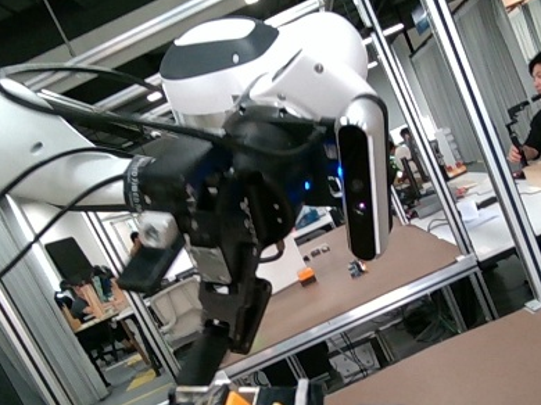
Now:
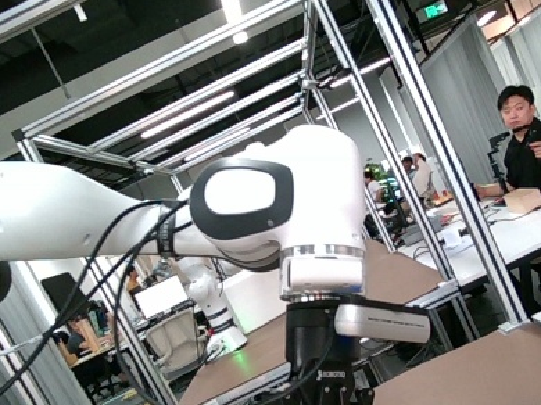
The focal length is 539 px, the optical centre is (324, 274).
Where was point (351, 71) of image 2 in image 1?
[374, 30]
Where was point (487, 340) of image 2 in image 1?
[513, 319]
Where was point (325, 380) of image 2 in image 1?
moved
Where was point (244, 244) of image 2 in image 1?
moved
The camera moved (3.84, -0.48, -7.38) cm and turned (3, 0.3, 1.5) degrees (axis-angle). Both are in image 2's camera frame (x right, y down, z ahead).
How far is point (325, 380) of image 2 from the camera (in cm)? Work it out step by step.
In image 1: it moved, so can't triangulate
Depth ≈ 54.5 cm
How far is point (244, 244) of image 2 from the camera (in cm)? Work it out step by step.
In image 1: it moved, so can't triangulate
Depth ≈ 54.7 cm
